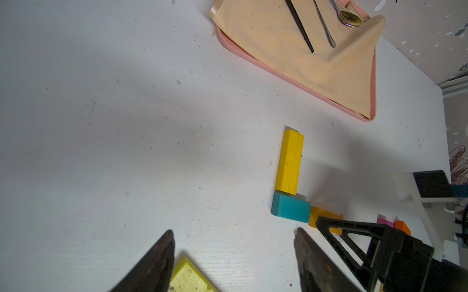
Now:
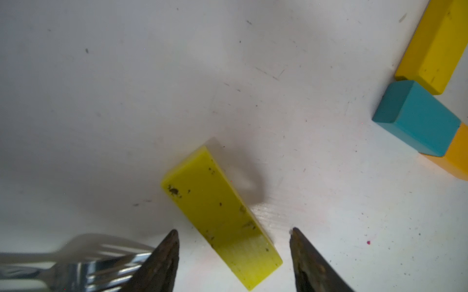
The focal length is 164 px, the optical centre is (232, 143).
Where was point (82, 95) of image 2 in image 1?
[121, 248]
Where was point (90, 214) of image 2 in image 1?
out of view
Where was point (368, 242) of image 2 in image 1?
[290, 285]
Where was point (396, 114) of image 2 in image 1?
[277, 211]
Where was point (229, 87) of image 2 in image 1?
[194, 220]
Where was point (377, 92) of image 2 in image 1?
[269, 198]
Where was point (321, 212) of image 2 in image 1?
[256, 274]
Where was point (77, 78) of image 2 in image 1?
[119, 240]
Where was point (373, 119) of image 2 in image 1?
[271, 212]
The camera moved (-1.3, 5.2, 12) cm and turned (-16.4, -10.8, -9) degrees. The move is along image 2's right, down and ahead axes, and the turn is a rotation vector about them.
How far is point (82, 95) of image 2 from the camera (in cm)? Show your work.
In image 1: (121, 248)
Lens distortion: small, but non-square pixels can throw off triangulation
Estimated depth ≈ 8.0 cm
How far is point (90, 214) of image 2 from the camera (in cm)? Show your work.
In image 1: out of view, so can't triangulate
Estimated depth ≈ 9.0 cm
